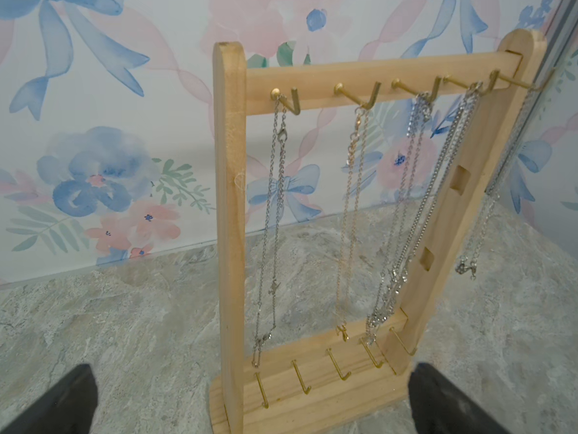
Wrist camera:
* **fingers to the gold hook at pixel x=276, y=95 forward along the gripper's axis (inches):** 4.8
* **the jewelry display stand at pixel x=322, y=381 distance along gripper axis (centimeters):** 19.0
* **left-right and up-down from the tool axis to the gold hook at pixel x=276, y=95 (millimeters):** right by 12, up by 50
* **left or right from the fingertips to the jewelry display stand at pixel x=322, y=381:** right
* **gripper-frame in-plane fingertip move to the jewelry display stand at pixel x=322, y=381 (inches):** right by 3.2, down by 11.0
